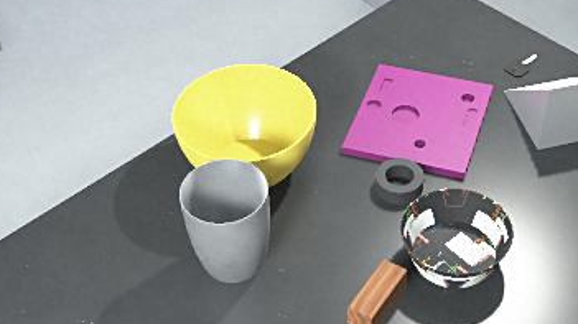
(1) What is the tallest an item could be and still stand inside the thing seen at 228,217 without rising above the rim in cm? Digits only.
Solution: 10.5
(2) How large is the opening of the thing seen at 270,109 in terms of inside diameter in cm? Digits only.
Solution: 15.3
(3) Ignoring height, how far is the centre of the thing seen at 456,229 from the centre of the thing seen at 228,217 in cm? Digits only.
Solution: 23.0
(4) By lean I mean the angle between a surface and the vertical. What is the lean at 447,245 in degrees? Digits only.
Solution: 90
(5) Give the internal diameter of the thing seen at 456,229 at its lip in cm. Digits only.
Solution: 11.1
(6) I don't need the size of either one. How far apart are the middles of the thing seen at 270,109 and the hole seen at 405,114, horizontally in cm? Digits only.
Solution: 19.4
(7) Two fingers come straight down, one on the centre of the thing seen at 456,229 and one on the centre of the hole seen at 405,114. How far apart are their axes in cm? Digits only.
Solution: 21.1
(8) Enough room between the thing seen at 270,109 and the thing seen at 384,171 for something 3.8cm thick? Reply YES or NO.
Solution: YES
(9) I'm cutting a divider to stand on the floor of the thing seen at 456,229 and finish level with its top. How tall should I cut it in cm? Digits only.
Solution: 3.7
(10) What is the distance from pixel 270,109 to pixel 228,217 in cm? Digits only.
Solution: 16.5
